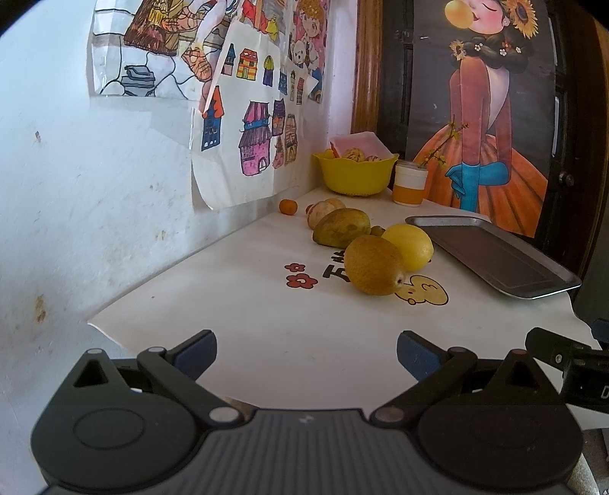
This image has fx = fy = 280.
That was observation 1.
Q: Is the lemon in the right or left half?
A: Right
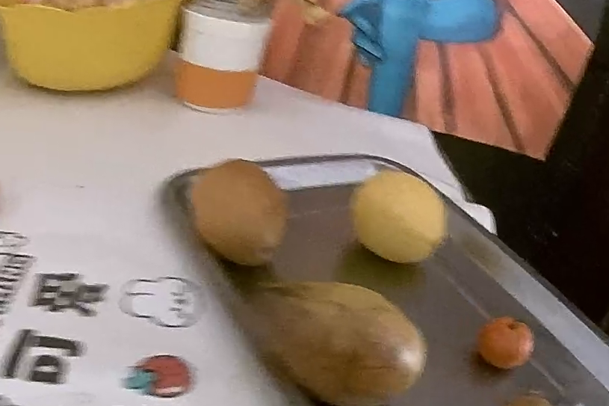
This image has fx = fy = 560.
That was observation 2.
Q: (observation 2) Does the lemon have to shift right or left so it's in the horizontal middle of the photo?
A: Left
